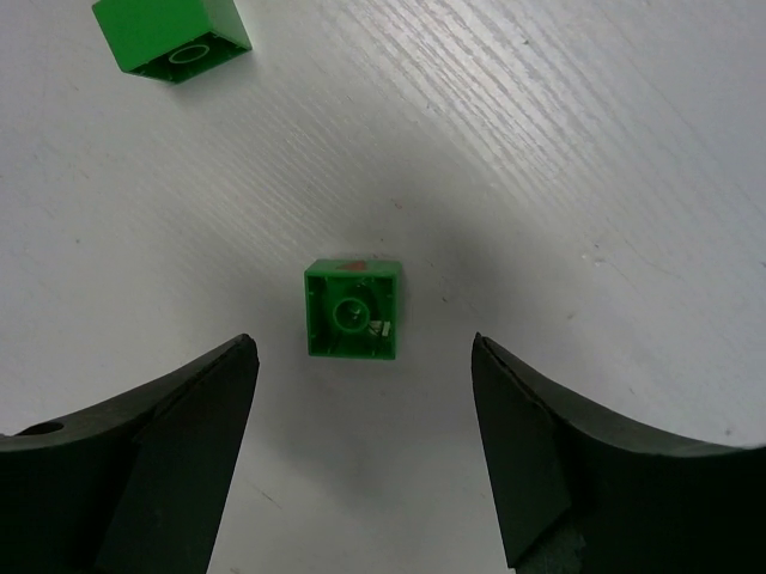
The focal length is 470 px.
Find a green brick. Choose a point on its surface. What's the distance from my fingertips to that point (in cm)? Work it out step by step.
Where the fingertips would meet: pixel (363, 346), depth ≈ 14.9 cm
Green brick: pixel (169, 41), depth ≈ 13.5 cm
Ahead = object depth - fingertip depth = 13.5 - 14.9 = -1.4 cm
Right of the fingertips ≈ -5.6 cm
Down from the fingertips ≈ -9.0 cm
Distance = √(ahead² + right² + down²) = √((-1.4)² + (-5.6)² + (-9.0)²) = 10.7 cm
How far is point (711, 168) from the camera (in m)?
0.159
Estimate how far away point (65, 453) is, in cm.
6.0
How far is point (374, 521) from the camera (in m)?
0.220
